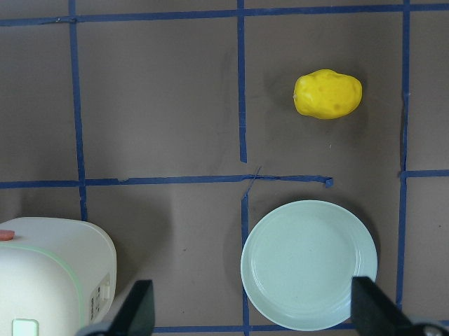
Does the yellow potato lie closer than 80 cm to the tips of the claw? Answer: Yes
